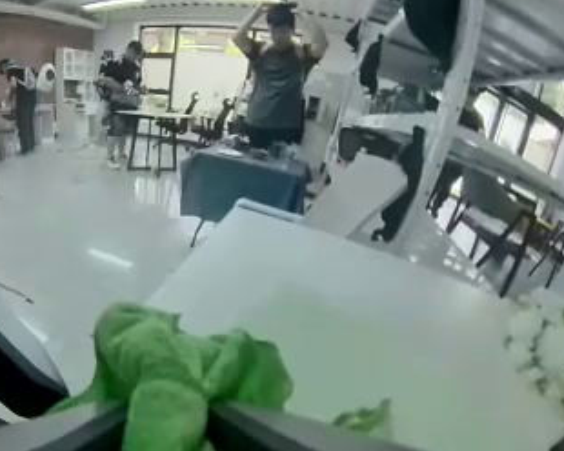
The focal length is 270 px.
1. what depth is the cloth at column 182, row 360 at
approximately 3.4 in
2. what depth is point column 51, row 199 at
approximately 77.9 in
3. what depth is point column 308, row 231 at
approximately 20.2 in
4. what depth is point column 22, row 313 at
approximately 35.3 in
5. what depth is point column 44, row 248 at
approximately 53.9 in
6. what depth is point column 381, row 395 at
approximately 8.8 in
